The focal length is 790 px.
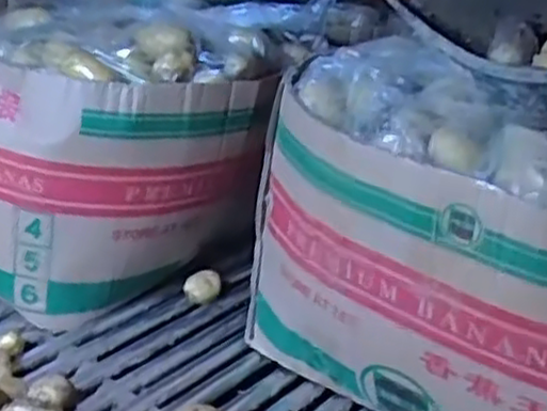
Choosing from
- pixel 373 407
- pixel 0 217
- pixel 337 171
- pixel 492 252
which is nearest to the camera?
pixel 492 252

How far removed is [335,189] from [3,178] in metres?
0.328

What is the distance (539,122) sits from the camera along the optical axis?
525 millimetres

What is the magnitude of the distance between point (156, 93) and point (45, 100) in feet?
0.331

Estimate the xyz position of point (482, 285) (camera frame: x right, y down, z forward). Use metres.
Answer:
(0.136, 0.052, 0.526)

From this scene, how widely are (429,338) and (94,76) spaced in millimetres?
371

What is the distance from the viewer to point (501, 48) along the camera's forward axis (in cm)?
59.9

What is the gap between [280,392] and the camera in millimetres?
738

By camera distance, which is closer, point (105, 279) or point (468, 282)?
point (468, 282)

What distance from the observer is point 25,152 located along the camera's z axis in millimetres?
716

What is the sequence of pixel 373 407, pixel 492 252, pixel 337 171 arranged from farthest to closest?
1. pixel 373 407
2. pixel 337 171
3. pixel 492 252

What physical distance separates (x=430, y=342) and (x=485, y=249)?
98 mm

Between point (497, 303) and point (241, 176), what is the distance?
1.126ft

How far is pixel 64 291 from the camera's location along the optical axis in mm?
770

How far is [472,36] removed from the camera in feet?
2.104

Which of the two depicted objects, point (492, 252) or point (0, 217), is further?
point (0, 217)

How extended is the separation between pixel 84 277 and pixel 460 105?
1.320 ft

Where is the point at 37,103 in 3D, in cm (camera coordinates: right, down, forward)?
(-21.5, -9.3, 70.2)

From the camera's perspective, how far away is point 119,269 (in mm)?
786

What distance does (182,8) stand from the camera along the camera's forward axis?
86.6cm

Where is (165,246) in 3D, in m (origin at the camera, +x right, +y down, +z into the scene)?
(-0.110, 0.041, 0.800)

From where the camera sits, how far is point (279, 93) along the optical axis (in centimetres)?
64.7

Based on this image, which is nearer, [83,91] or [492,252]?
[492,252]
